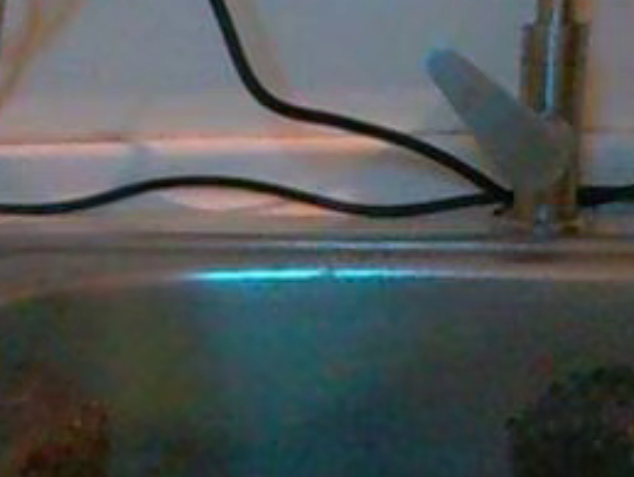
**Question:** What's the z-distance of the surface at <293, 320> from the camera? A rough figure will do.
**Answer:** around 42 cm

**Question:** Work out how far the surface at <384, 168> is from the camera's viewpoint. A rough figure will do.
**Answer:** around 48 cm

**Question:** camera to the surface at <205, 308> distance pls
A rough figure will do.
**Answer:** around 42 cm

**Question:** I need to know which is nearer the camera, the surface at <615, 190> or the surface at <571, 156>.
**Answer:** the surface at <571, 156>

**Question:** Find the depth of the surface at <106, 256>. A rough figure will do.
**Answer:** around 43 cm

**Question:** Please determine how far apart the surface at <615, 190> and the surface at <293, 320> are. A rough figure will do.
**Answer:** around 17 cm

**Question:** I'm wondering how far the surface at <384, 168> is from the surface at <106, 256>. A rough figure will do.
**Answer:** around 14 cm

